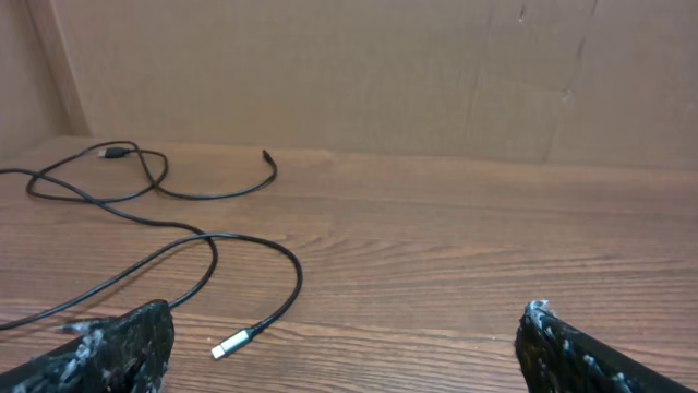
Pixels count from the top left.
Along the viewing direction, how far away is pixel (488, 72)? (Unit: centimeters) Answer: About 55.2 centimeters
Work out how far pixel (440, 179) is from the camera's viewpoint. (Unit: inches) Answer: About 21.3 inches
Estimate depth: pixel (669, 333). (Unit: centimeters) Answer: About 30.2 centimeters
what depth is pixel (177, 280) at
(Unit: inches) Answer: About 13.3 inches
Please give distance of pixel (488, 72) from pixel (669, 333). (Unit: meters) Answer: About 0.405 meters
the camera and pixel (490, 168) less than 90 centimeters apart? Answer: Yes
